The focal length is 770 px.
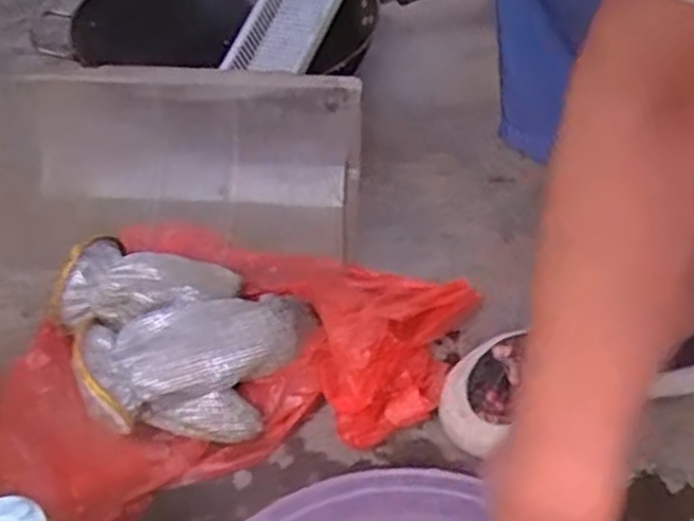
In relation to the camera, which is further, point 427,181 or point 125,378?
point 427,181

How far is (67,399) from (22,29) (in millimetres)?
620

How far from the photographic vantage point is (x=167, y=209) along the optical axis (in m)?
0.743

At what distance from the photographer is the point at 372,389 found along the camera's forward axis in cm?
60.0

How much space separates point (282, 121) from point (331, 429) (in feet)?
0.990

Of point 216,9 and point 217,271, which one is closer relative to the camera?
point 217,271

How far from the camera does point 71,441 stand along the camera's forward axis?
61.1cm

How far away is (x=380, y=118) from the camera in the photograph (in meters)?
0.879

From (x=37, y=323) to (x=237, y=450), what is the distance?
0.237 m

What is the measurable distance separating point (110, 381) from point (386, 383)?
21.0 centimetres

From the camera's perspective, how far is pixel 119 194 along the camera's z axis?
0.732 metres

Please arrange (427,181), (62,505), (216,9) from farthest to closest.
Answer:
(216,9)
(427,181)
(62,505)

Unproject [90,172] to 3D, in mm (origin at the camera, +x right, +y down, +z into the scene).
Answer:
(-241, -83, 727)

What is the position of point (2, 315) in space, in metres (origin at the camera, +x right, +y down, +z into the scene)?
(-0.316, 0.050, 0.717)

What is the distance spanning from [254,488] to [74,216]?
12.32 inches

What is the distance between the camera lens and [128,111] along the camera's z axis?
73.9cm

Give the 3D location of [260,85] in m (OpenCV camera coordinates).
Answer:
(-0.083, -0.168, 0.737)

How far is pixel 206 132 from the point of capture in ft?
2.437

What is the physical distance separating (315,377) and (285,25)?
47.4 cm

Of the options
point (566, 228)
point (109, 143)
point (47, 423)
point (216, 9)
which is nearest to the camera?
point (566, 228)

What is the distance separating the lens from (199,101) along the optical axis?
0.743m

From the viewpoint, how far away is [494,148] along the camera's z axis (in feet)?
2.787

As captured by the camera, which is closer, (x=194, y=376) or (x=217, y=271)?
(x=194, y=376)
